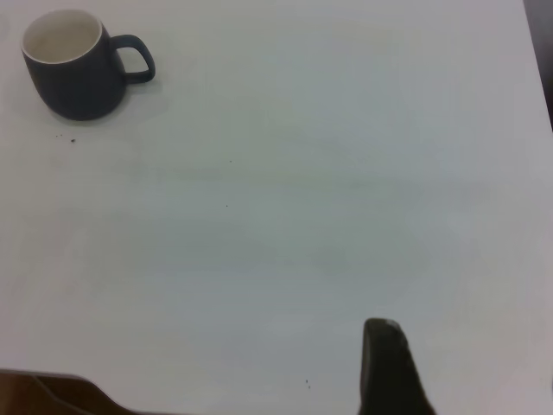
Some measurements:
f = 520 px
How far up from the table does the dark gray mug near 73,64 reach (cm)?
8.5
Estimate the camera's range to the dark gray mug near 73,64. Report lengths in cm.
50.1
